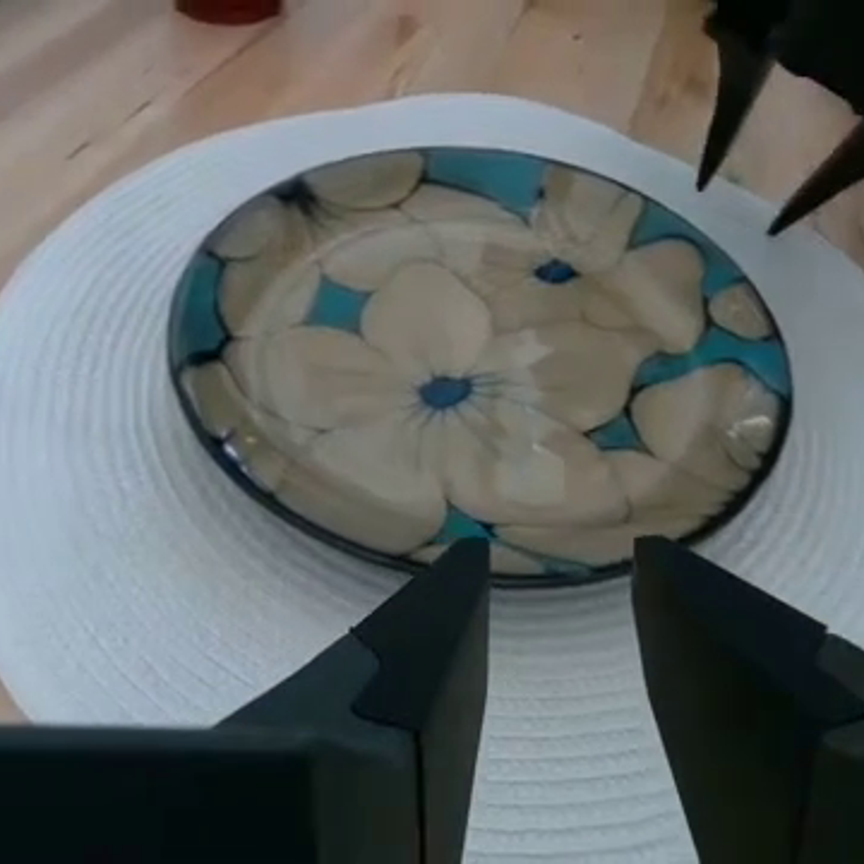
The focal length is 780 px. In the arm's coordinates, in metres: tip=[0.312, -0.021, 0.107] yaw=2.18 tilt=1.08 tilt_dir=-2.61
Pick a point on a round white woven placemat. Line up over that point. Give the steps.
Round white woven placemat: pixel (80, 481)
Where the gripper would land: (473, 813)
Offset right in the picture ≈ -0.123 m
Offset up in the picture ≈ 0.091 m
Picture right, in the arm's axes = (cos(yaw), sin(yaw)) = (cos(2.18), sin(2.18)) = (-0.572, 0.820)
Picture up, in the arm's axes = (-sin(yaw), cos(yaw)) = (-0.820, -0.572)
Move = offset right · picture right + offset up · picture up = -0.123 · (-0.572, 0.820) + 0.091 · (-0.820, -0.572) = (-0.004, -0.153) m
Goal = tip + move = (0.312, -0.021) + (-0.004, -0.153) = (0.308, -0.174) m
Distance to move = √((-0.004)² + (-0.153)²) = 0.153 m
Lined up to begin with (within 0.02 m)? 0.153 ≥ 0.02, so no
